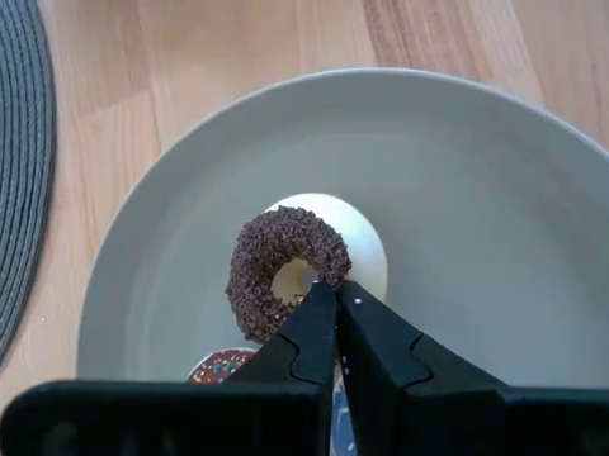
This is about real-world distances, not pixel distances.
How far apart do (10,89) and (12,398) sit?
0.152m

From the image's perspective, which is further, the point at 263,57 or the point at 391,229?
the point at 263,57

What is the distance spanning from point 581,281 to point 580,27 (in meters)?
0.087

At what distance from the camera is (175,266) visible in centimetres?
16.5

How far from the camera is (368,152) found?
0.151 metres

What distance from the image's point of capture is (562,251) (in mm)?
131

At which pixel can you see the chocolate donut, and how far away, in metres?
(287,269), 0.133 metres

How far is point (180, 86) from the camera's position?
7.00 inches

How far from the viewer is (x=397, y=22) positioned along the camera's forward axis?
159mm

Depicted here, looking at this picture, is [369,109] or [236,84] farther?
[236,84]

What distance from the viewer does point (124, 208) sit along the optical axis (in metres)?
0.153

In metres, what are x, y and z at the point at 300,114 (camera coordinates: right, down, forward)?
(-0.002, -0.042, 0.152)

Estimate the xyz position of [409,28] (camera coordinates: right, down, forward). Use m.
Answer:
(0.039, -0.076, 0.157)

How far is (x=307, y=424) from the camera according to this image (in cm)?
3.6

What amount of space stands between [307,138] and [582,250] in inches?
3.83

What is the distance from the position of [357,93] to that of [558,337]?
103 mm

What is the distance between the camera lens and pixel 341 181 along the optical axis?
0.153 meters
